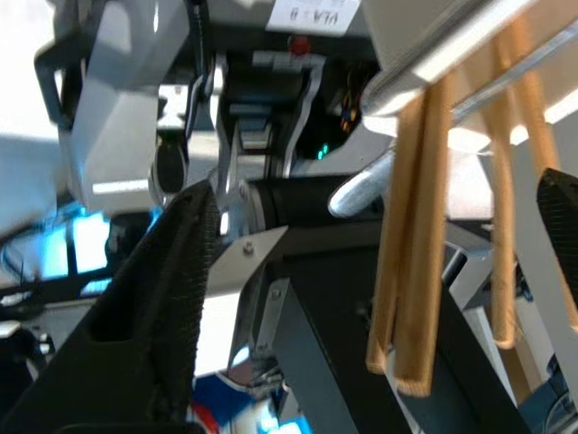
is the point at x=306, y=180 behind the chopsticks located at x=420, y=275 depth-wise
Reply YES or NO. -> YES
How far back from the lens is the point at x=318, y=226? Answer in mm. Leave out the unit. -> 464
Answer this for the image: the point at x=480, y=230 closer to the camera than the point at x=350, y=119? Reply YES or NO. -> YES
